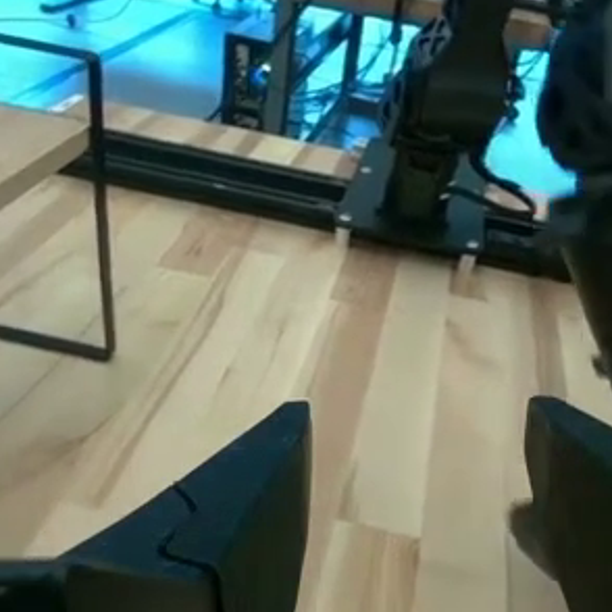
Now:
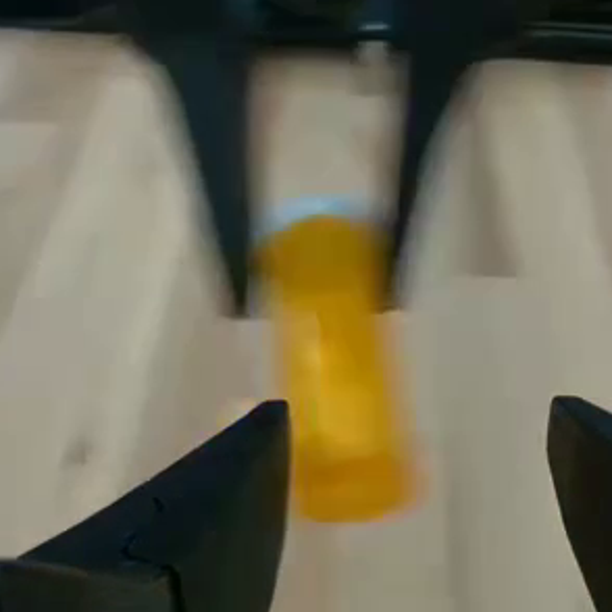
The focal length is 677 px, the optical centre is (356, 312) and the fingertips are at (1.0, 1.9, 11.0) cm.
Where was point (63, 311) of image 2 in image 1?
[199, 423]
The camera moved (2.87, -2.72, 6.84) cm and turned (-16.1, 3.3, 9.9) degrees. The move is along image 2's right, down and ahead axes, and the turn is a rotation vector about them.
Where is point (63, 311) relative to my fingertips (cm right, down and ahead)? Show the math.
Match in image 1: (199, 423)
Lens distortion: small
Corrected for the turn = (199, 423) rotated by (16.1, -3.3, -9.9) degrees = (165, 261)
Shift in x = 165 - 63 = 102 px
Pixels from centre = 165 - 356 = -191 px
Depth = (focal length * move right - pixels from centre * move ahead) / shift = (677 * 2.87 - (-191) * 6.84) / 102 = (1942.99 - (-1306.44)) / 102 = 3249.43 / 102 = 31.9 cm
Right of the camera = (x - centre x) * depth / focal length = (63 - 356) * 31.9 / 677 = -13.8 cm
Down from the camera = (y - centre y) * depth / focal length = (311 - 312) * 31.9 / 677 = 0.0 cm
Offset = (right, down, depth) - fingertips = (-13.8, 0.0, 31.9) - (1.0, 1.9, 11.0) = (-14.8, -1.9, 20.9) cm
Between the fingers? no
